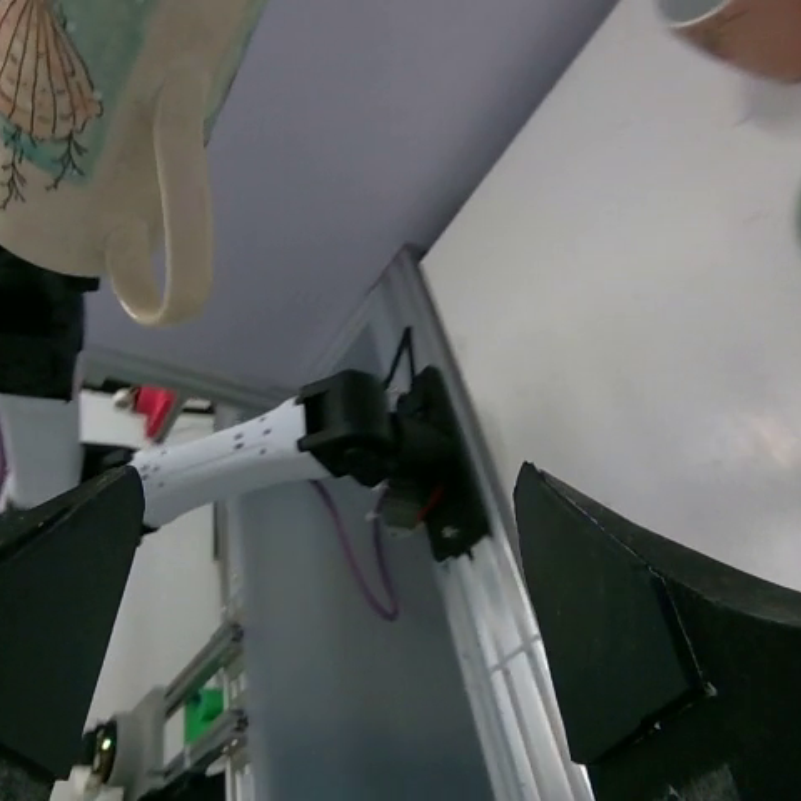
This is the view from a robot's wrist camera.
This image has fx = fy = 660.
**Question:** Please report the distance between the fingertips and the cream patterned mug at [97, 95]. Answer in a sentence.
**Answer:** The straight-line distance between the gripper tips and the cream patterned mug at [97, 95] is 15.0 cm.

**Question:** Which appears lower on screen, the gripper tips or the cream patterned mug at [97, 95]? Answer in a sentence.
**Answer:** The gripper tips are lower in the camera image.

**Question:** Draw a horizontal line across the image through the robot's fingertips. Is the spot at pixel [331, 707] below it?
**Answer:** Yes.

